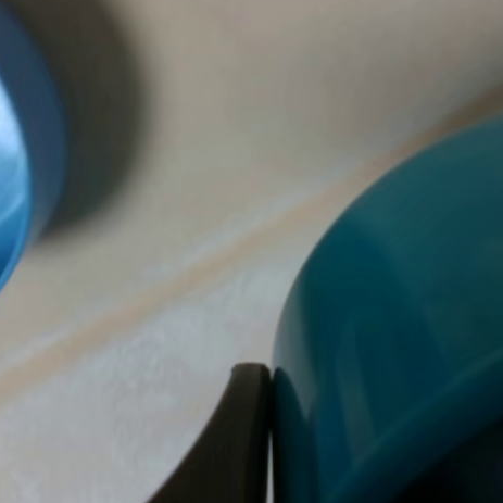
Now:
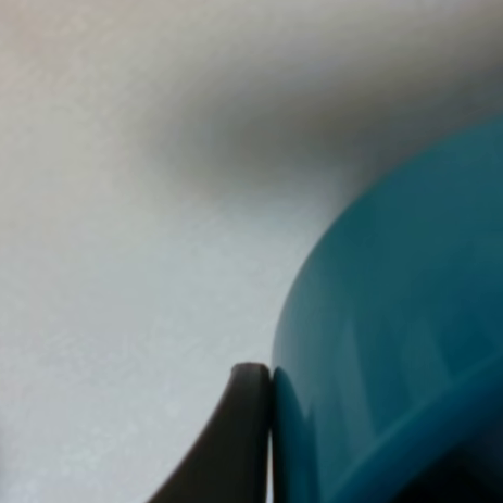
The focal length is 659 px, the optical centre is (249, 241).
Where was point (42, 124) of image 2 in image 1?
out of view
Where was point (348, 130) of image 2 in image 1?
out of view
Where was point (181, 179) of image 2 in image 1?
out of view
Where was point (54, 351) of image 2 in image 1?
[257, 43]
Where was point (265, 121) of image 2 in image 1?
out of view
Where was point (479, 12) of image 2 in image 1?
out of view
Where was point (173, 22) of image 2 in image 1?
out of view
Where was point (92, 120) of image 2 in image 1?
out of view
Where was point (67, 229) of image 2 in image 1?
out of view
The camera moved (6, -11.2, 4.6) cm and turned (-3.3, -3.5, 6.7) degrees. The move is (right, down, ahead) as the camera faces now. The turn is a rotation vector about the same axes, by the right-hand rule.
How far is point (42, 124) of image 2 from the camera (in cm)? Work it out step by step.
Match in image 1: out of view, so can't triangulate
Depth by eye ≈ 15.6 cm
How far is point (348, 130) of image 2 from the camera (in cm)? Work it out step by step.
Match in image 1: out of view, so can't triangulate
Depth by eye ≈ 15.2 cm
